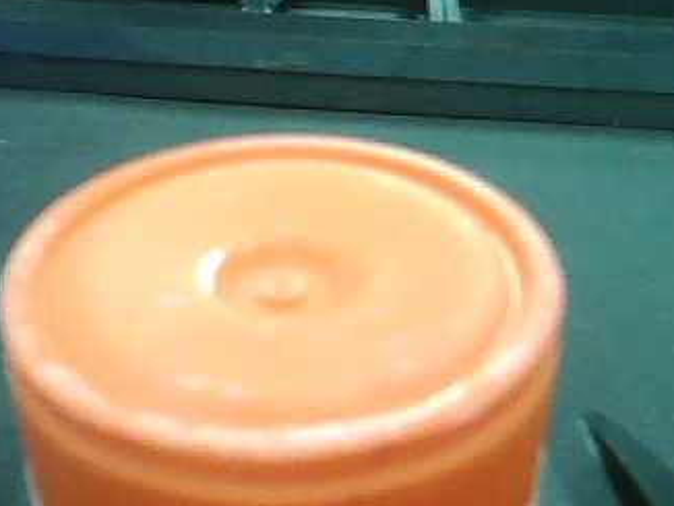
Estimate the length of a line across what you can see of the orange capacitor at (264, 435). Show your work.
Actual size ≈ 4.2 cm
Opposite edges: (21, 435), (546, 435)
Apparent size = 546 - 21 = 525 px
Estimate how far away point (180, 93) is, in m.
1.160
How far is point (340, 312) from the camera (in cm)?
8.2
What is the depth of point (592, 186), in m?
0.943
